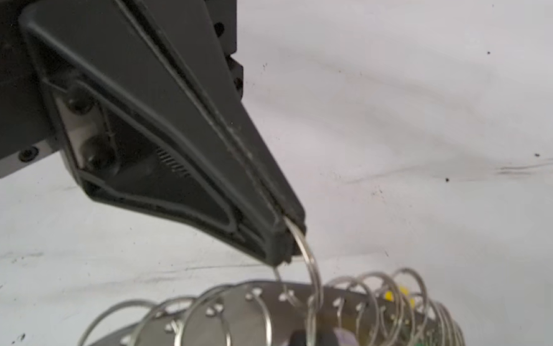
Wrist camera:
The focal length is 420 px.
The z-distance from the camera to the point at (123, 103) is 105 millimeters.
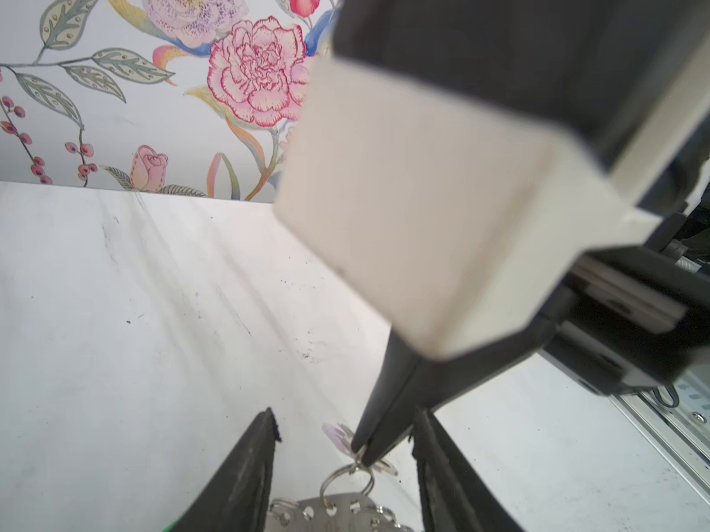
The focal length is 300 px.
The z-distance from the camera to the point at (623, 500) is 221 millimeters.
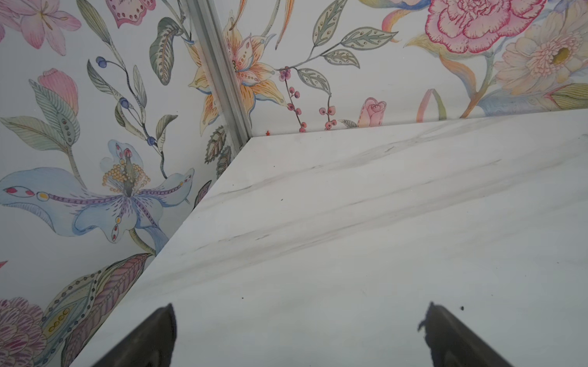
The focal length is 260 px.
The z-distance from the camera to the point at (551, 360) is 159 millimeters.
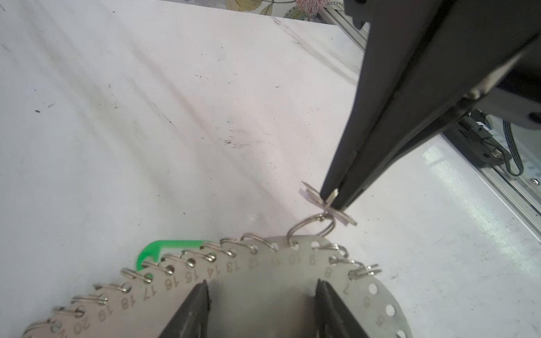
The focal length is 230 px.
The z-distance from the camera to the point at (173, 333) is 67 millimeters.
